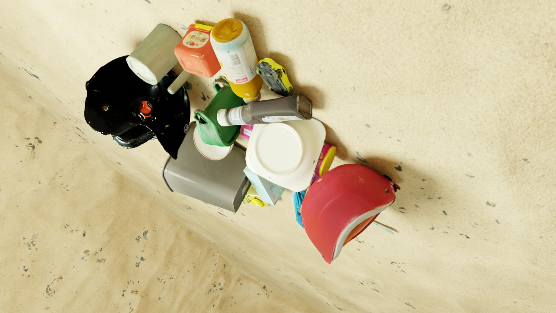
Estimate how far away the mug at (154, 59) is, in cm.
85.1
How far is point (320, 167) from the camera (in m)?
0.850
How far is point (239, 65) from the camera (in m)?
0.706
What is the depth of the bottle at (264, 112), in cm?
78.6
